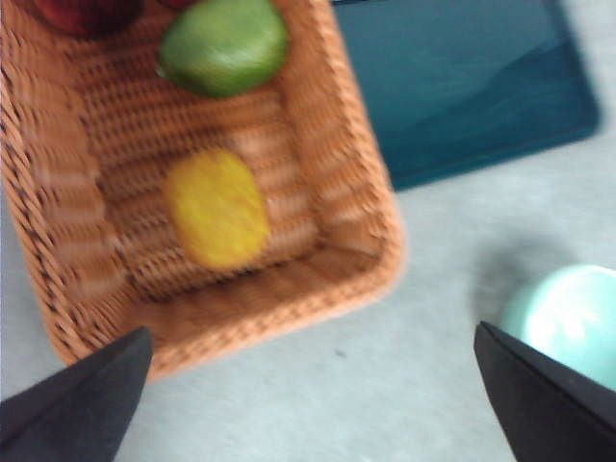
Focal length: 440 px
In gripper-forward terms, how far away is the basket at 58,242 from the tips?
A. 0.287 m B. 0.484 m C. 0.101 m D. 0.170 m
C

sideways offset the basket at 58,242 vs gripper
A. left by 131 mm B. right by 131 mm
A

